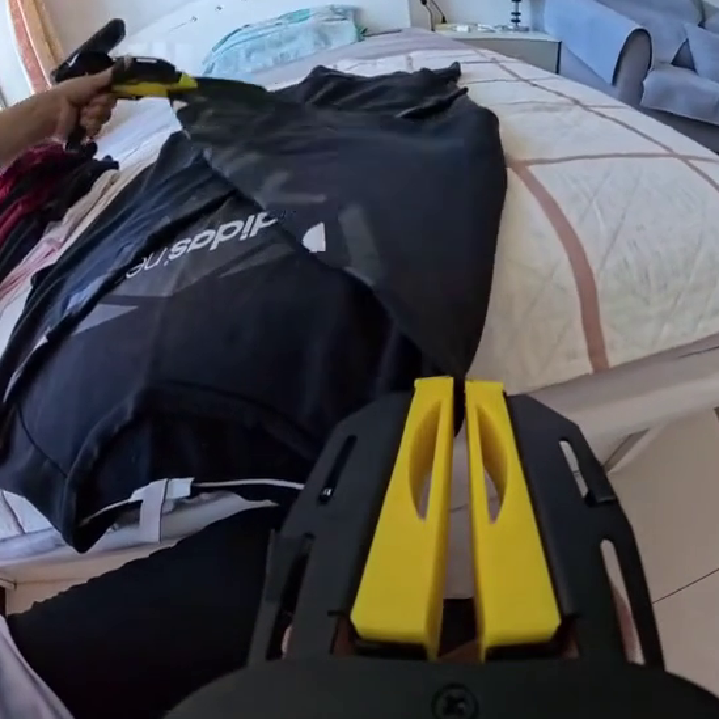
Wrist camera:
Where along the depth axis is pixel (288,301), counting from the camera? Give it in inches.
9.7 in.
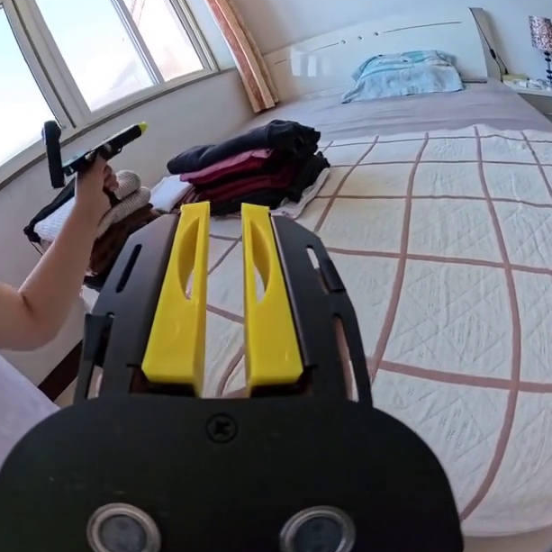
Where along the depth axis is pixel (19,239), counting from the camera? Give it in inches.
33.3 in.
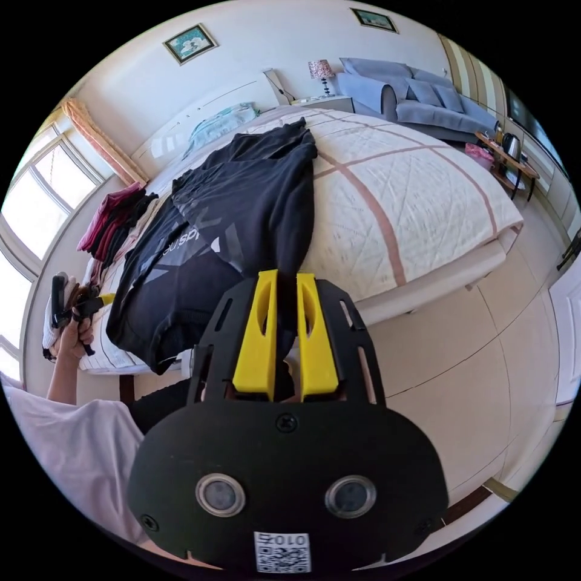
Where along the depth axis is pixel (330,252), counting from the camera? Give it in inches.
7.0 in.
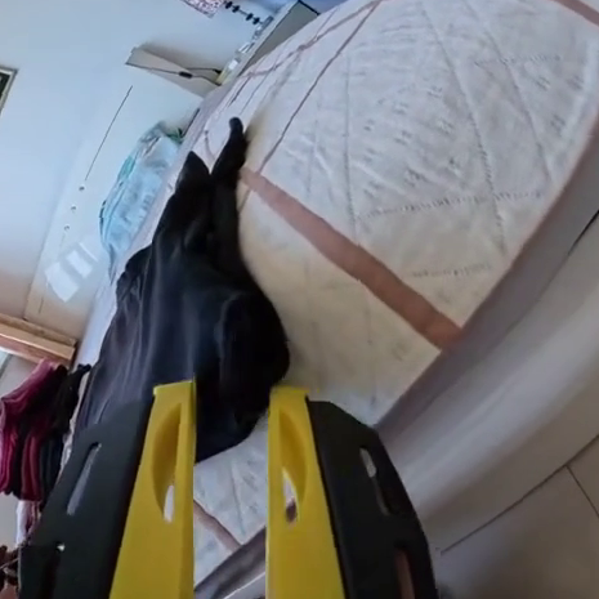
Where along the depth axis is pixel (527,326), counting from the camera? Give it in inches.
7.3 in.
